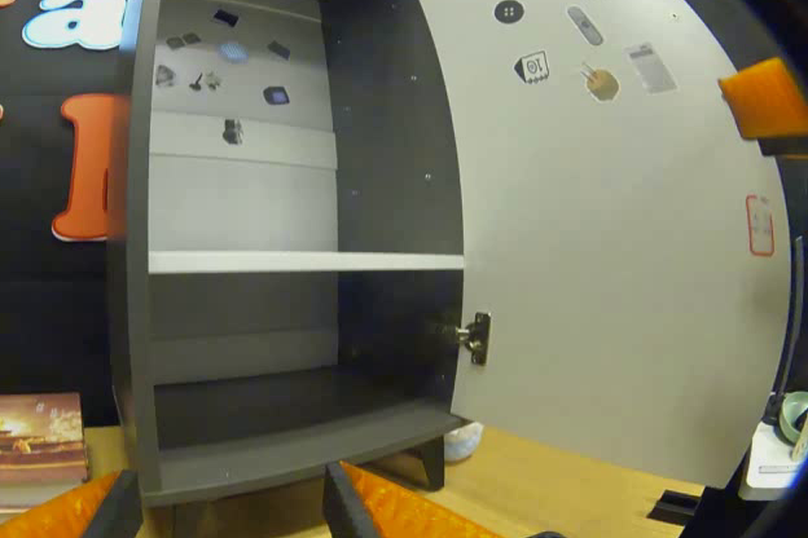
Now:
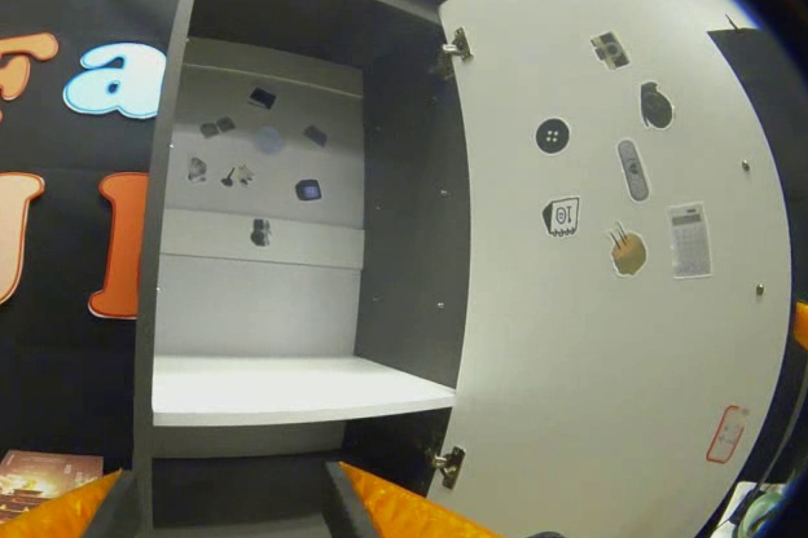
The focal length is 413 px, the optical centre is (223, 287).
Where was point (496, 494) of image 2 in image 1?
[539, 350]
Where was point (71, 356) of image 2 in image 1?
[37, 287]
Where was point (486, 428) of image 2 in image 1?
[505, 272]
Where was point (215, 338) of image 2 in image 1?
[198, 232]
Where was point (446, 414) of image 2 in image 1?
[458, 278]
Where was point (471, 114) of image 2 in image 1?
[431, 7]
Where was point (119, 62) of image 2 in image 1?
[78, 3]
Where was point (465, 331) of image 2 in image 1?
[461, 190]
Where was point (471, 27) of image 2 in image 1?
out of view
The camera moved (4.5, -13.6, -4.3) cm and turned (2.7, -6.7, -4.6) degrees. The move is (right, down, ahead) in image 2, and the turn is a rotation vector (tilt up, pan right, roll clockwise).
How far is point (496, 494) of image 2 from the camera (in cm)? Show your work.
In image 1: (539, 350)
Lens distortion: too large to triangulate
Estimated depth: about 30.9 cm
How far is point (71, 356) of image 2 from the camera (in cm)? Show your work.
In image 1: (37, 287)
Lens distortion: too large to triangulate
Estimated depth: about 72.7 cm
